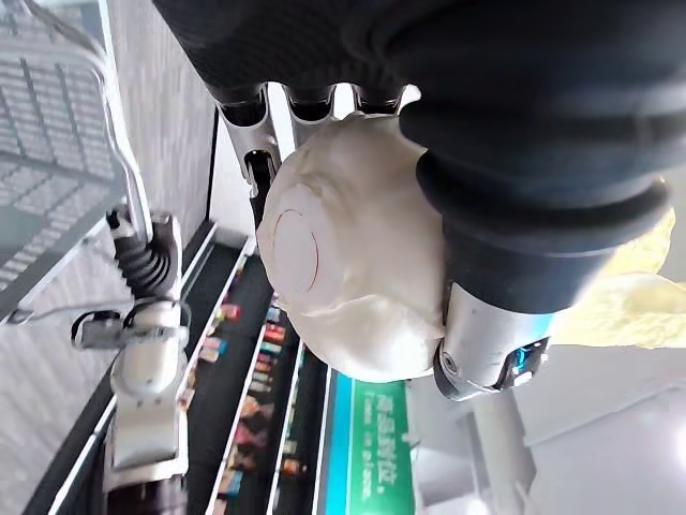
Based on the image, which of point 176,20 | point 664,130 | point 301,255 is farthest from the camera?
point 301,255

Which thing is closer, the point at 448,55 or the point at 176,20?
the point at 448,55

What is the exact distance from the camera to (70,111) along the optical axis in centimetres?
35.0

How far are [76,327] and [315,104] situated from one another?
440 millimetres

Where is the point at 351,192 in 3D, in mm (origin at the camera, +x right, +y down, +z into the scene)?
(0, -21, 89)

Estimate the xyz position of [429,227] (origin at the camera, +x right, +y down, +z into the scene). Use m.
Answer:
(0.020, -0.010, 0.085)

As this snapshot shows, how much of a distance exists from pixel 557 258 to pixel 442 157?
2.9 centimetres

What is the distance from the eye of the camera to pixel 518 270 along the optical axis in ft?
0.21

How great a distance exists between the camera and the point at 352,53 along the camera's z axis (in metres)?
0.07

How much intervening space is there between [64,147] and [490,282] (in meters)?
0.50

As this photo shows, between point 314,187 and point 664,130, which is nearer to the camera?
point 664,130

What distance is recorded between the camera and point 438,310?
0.300 feet

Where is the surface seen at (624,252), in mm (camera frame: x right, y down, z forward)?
(98, -5, 117)

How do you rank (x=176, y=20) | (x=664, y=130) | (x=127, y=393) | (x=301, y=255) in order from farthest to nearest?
(x=127, y=393) > (x=301, y=255) > (x=176, y=20) > (x=664, y=130)

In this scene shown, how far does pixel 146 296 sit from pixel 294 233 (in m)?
0.38

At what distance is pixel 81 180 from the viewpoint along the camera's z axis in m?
0.39

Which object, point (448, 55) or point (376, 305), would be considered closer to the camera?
point (448, 55)

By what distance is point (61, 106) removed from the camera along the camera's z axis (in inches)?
13.72

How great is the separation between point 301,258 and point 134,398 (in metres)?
0.39

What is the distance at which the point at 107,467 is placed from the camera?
1.132 ft

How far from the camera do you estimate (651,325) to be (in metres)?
0.12

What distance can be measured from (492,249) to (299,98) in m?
0.09

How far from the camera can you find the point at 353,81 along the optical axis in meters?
0.08
